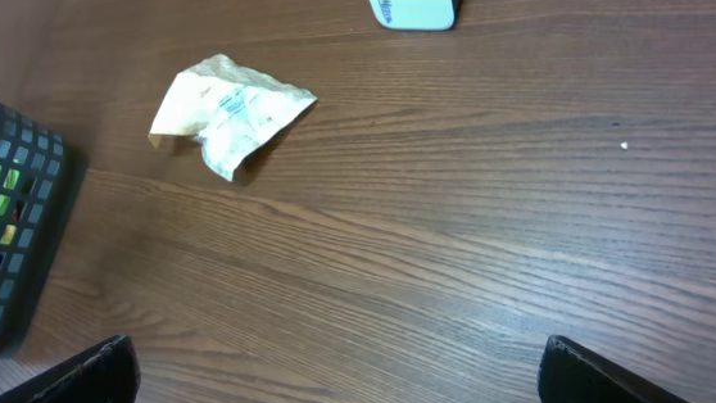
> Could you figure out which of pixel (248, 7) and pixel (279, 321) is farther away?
Pixel (248, 7)
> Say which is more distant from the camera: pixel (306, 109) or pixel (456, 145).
Pixel (306, 109)
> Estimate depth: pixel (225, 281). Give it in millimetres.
458 millimeters
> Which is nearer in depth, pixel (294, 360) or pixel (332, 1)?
Pixel (294, 360)
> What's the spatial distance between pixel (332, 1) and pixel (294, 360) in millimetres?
421 millimeters
